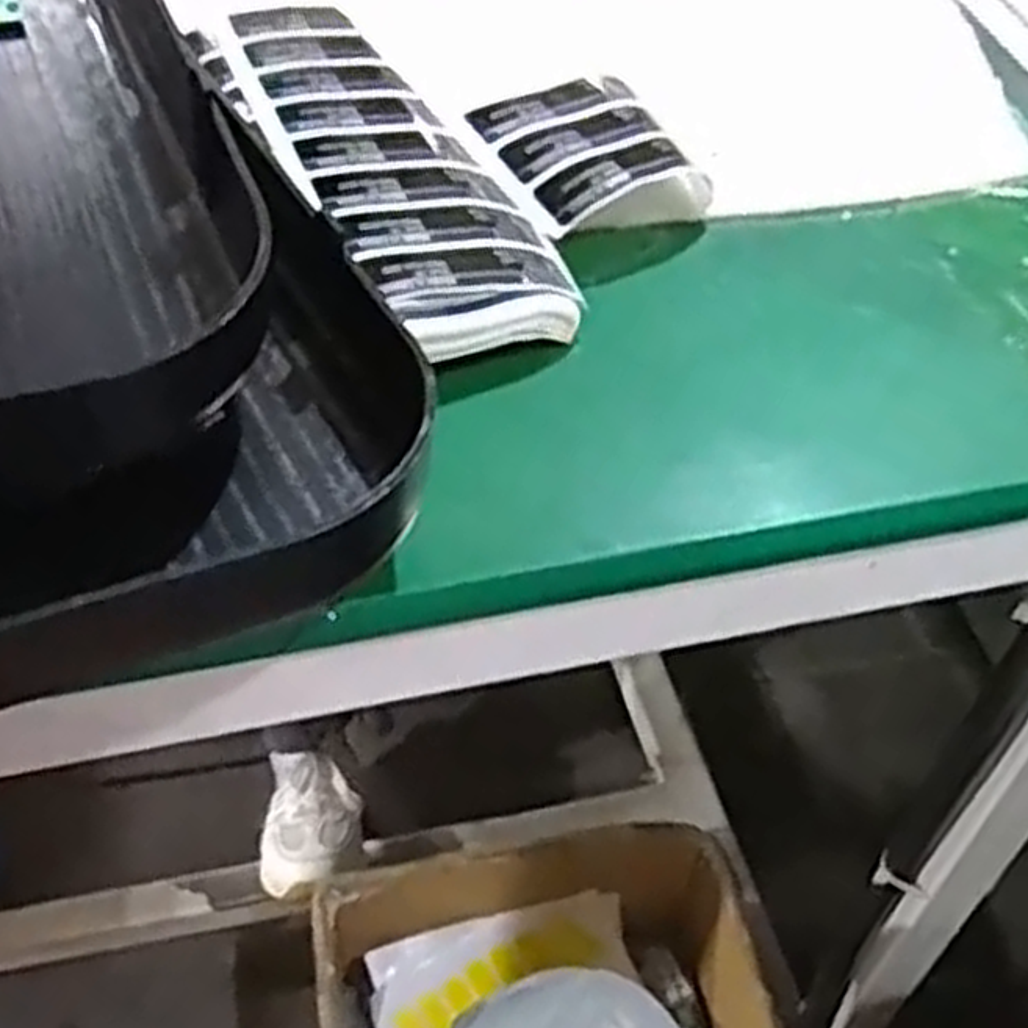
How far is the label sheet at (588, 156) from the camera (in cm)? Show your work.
Opposite edges: (467, 113), (708, 213)
Actual span ≈ 10.8 cm
Apparent span = √((708 - 467)² + (213 - 113)²) = 261 px
Focal length ≈ 1240 px
Depth = focal length · actual span / apparent span = 1240 · 10.8 / 261 = 51.3 cm
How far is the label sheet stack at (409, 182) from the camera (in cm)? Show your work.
Opposite edges: (271, 8), (530, 345)
Actual span ≈ 17.4 cm
Apparent span = √((530 - 271)² + (345 - 8)²) = 425 px
Depth = focal length · actual span / apparent span = 1240 · 17.4 / 425 = 50.8 cm
